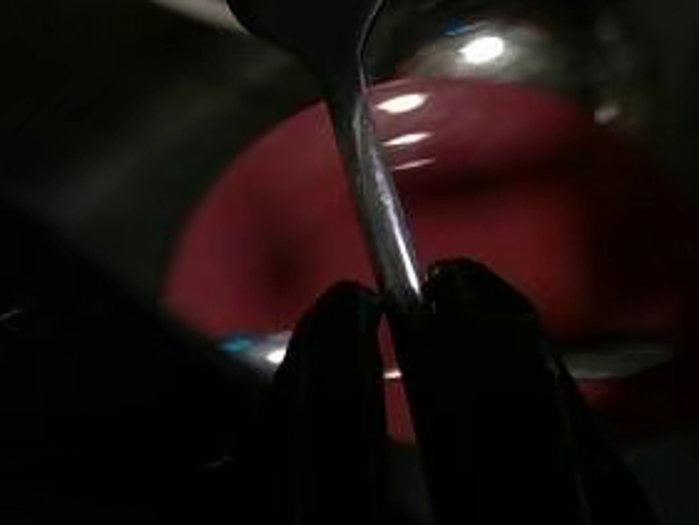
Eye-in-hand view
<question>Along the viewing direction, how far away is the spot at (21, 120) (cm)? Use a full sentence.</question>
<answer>The photo places the spot at (21, 120) at a depth of 46 centimetres.</answer>
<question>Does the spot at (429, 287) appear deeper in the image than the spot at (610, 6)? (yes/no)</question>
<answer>no</answer>
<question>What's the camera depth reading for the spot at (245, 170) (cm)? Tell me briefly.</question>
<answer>The scene depth at the spot at (245, 170) is 43 centimetres.</answer>
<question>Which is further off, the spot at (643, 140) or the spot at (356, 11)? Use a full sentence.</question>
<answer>Of the spot at (643, 140) and the spot at (356, 11), the more distant from the viewpoint is the spot at (643, 140).</answer>
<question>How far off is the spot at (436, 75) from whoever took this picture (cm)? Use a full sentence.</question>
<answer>The spot at (436, 75) lies at roughly 51 centimetres from the camera.</answer>
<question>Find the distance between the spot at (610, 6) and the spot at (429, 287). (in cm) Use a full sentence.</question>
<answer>A string stretched from the spot at (610, 6) to the spot at (429, 287) would measure 45 centimetres.</answer>
